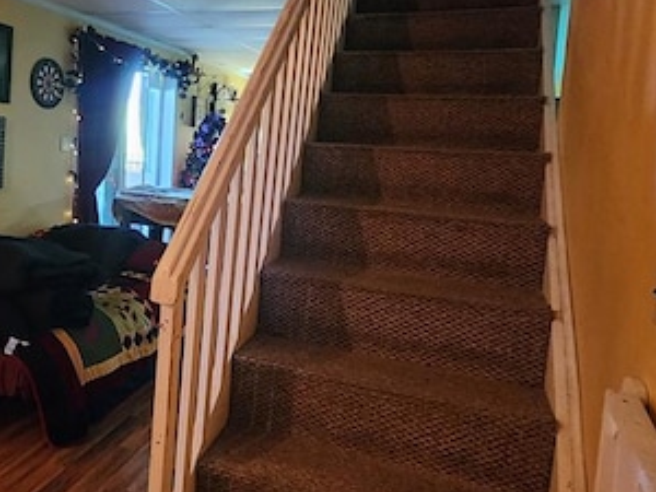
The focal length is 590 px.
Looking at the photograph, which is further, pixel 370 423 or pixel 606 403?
pixel 370 423

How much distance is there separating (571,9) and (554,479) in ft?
4.53

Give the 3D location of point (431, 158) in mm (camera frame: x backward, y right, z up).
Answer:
(-2187, 340, 319)

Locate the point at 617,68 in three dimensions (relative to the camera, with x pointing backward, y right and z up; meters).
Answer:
(-1.45, 0.62, 0.40)

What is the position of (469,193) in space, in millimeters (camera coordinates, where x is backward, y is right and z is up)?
(-2196, 460, 195)

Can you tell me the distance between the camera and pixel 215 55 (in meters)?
5.92

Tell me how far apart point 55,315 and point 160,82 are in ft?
11.4

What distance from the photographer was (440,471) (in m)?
1.67

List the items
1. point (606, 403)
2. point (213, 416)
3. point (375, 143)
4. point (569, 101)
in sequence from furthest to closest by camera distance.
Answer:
1. point (375, 143)
2. point (569, 101)
3. point (213, 416)
4. point (606, 403)

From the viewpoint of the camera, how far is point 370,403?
1.67 metres

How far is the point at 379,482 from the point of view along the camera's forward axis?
5.17ft

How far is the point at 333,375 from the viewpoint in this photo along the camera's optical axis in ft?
5.52

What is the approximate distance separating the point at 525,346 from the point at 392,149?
0.78m

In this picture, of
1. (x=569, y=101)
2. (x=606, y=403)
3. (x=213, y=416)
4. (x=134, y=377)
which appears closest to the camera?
(x=606, y=403)

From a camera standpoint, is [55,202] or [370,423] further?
[55,202]

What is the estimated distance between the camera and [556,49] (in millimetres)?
2468

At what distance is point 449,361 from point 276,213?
68 centimetres

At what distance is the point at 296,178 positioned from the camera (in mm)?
2211

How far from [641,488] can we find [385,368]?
36.1 inches

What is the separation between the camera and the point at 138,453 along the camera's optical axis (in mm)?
2481

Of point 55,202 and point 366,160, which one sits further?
point 55,202

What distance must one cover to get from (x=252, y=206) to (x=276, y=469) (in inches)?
27.6

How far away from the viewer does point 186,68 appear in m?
5.55
